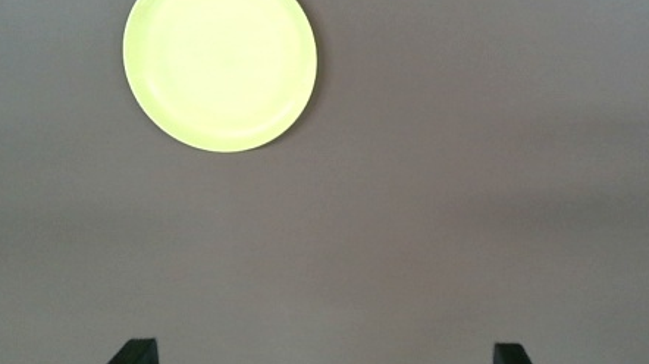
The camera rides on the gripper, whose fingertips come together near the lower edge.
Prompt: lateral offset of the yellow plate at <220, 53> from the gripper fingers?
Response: Left by 5.2 inches

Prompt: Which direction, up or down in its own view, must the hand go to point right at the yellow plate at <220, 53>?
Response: Up

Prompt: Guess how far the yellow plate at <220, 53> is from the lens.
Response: 22.0 inches

